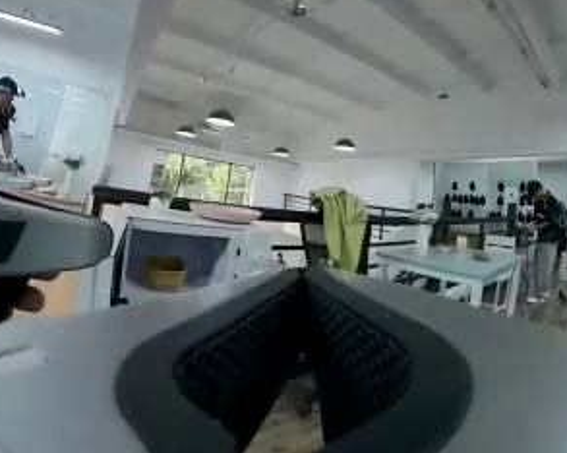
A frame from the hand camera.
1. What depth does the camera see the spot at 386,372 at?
The camera is 7.6 cm from the spot at 386,372.
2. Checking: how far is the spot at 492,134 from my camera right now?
Depth: 434.9 cm.
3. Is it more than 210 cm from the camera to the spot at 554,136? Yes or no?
yes
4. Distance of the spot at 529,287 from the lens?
Approximately 327.7 cm.
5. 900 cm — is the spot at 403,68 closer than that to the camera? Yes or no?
yes
